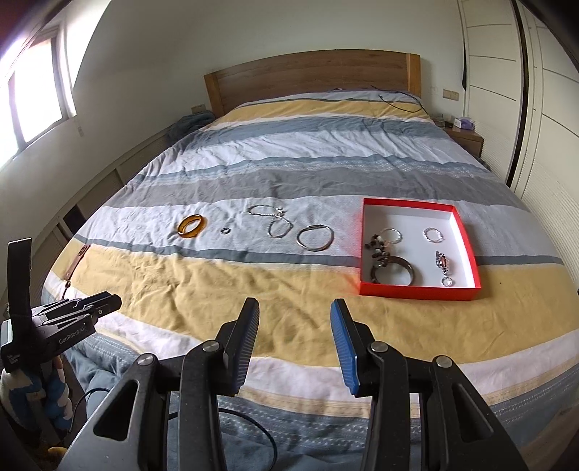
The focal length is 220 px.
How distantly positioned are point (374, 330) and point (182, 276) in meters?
0.353

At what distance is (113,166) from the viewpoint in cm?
121.0

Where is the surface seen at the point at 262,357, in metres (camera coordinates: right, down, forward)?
(-0.043, 0.149, 0.275)

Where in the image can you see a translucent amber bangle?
(191, 226)

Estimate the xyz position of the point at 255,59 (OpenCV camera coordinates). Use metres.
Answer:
(-0.330, -1.580, 1.364)

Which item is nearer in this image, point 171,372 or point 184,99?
point 171,372

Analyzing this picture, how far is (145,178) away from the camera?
88.5 centimetres

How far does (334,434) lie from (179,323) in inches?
11.24

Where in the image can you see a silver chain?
(280, 215)

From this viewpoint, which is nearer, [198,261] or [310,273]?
[310,273]

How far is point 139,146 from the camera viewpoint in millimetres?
1430

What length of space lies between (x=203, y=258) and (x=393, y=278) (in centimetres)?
35.7

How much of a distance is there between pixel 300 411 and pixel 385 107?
62.13 inches

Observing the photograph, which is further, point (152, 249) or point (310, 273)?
point (152, 249)

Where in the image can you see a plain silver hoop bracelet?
(313,237)

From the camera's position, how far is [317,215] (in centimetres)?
47.8

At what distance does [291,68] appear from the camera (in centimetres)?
138.7

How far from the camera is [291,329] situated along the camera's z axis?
301 millimetres

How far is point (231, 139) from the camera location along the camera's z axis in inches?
42.76

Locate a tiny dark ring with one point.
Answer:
(225, 230)

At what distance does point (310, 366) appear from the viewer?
0.262 metres

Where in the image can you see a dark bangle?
[394, 270]
